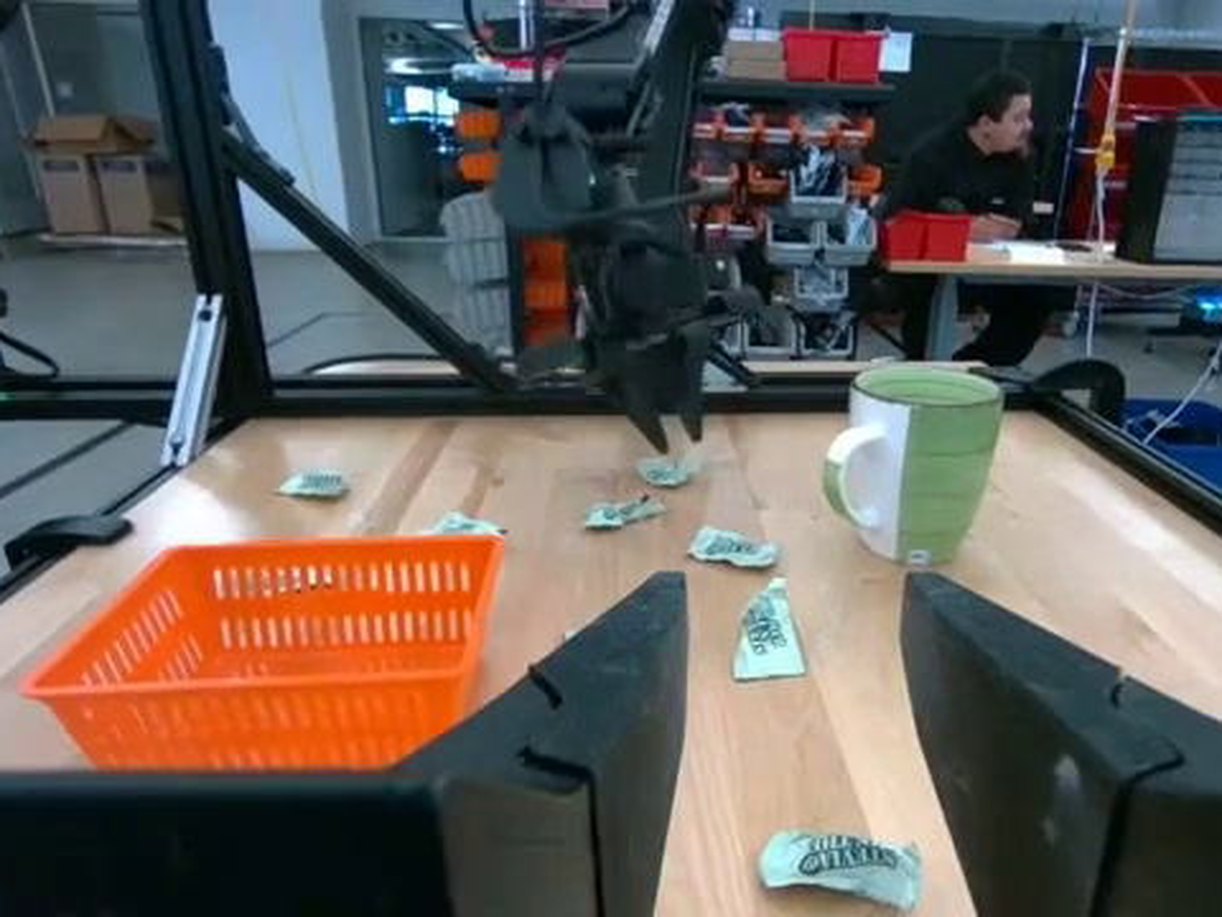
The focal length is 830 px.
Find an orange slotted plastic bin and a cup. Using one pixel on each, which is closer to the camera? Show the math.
Orange slotted plastic bin: at (332, 612), depth ≈ 38.8 cm
Cup: at (915, 449), depth ≈ 45.4 cm
Depths: 38.8 < 45.4
Answer: orange slotted plastic bin
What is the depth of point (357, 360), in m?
0.858
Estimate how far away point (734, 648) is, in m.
0.411
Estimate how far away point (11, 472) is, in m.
2.653
